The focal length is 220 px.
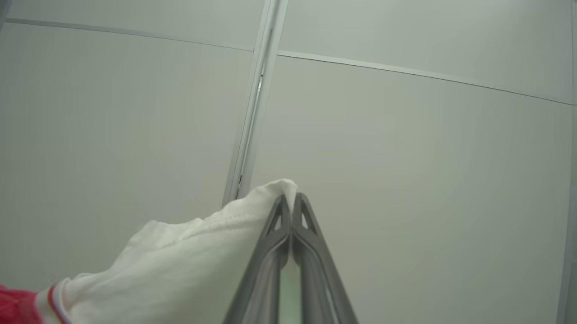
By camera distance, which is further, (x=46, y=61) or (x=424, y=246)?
(x=46, y=61)

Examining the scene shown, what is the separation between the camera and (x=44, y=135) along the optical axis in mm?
703

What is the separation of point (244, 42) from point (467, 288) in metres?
0.99

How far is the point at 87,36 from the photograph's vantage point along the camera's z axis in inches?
28.57

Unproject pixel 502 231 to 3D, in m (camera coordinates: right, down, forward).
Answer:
(0.619, 0.150, 0.608)

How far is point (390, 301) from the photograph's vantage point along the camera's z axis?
620mm

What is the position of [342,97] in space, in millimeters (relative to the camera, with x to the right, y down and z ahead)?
(167, -243, 657)

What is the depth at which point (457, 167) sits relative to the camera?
2.053 feet

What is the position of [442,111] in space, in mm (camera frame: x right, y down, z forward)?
(458, -197, 636)

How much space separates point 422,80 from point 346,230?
1.628 feet

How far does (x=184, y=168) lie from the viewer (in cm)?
68.6

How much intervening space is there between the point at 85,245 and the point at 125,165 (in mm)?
276

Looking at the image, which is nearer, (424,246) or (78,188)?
(424,246)

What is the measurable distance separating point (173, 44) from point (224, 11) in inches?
7.78

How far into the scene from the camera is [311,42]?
2.173ft

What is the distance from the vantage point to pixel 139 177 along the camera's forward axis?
68.7 centimetres

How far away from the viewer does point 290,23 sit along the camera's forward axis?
2.193 ft

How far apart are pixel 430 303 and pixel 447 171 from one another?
14.89 inches

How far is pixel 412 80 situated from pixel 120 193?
949 millimetres

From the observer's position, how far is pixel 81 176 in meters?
0.69

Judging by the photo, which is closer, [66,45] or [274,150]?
[274,150]
